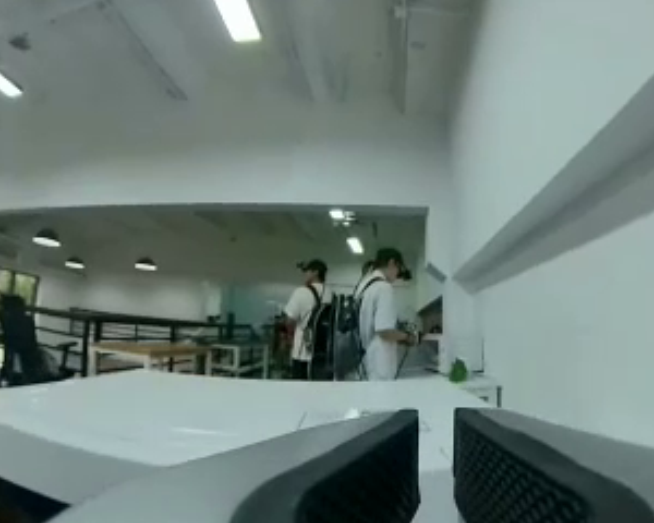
Prompt: 4m: is point (476, 140) farther than that from the camera? Return a boolean.
Response: false

Prompt: From point (467, 188), how far is point (476, 140)? [metres] Digits only.
Response: 0.34

Prompt: Point (284, 253) — depth? [metres] Digits only.
Response: 4.88

Prompt: How far does the camera sit from point (519, 388)? [metres] Digits only.
Response: 1.32

Prompt: quick q: point (330, 66) under 5m from the cam? Return a boolean.
Response: true

Prompt: I'm trying to figure out if point (144, 295) or point (467, 188) is closer to the camera. Which?
Response: point (467, 188)

Prompt: How far from the camera would you say point (284, 221) is? [metres] Digits only.
Response: 4.79

Prompt: Checking: how far is point (519, 388) from point (330, 66)? [metres] Digits only.
Response: 2.84

